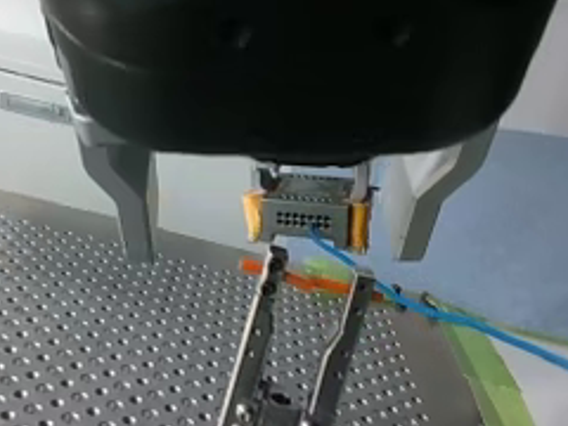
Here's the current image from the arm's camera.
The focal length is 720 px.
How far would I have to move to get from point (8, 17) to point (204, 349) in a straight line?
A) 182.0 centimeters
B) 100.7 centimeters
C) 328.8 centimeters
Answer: B
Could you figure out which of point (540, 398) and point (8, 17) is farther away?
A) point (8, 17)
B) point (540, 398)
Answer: A
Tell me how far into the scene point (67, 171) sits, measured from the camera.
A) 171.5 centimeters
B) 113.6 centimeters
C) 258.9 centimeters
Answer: B
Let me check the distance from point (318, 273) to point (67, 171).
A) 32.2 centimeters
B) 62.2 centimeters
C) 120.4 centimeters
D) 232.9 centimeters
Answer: B
